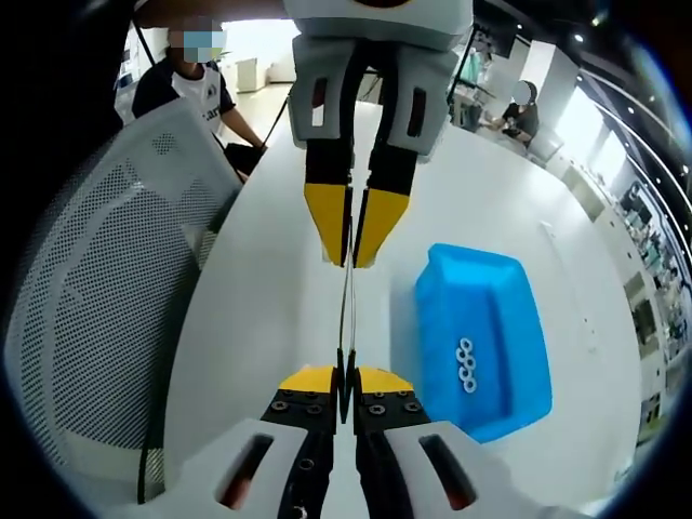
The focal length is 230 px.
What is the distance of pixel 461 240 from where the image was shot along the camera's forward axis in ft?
0.913

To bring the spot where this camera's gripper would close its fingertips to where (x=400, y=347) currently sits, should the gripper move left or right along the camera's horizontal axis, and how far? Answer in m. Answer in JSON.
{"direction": "right", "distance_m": 0.041}

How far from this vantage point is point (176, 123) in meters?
0.165

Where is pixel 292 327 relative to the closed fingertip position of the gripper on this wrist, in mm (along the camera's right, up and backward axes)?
(-52, 8, -59)

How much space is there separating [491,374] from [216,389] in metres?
0.250

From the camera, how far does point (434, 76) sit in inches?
3.02

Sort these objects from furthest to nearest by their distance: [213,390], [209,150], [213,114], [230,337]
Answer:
[213,114], [209,150], [230,337], [213,390]

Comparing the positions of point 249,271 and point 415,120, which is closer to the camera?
point 415,120

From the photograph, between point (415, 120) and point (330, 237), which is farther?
point (330, 237)

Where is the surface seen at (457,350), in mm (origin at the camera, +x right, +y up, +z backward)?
(102, -81, -186)

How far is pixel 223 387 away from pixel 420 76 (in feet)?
0.790

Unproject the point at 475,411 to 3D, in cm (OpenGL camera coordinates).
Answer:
(11.5, -13.5, -15.3)

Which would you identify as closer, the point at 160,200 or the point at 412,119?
the point at 412,119

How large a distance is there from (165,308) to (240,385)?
0.374 feet

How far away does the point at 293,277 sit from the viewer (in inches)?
8.36

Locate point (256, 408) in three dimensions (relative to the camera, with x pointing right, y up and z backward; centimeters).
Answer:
(-7.1, -11.1, -14.0)

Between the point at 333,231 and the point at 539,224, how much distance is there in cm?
48.7

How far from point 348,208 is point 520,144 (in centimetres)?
228.6

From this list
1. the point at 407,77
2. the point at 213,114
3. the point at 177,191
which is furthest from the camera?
the point at 213,114

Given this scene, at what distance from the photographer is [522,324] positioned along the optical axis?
0.583ft

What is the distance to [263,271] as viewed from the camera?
0.210 m

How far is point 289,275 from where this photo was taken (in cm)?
21.3

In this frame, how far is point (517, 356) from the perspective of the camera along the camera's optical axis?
0.173 m

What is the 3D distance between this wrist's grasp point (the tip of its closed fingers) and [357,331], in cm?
6.6

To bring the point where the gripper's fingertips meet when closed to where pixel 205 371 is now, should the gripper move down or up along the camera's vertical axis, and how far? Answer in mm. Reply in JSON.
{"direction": "down", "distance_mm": 27}

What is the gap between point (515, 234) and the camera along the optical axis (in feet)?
1.037

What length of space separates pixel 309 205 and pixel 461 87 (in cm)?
231.5
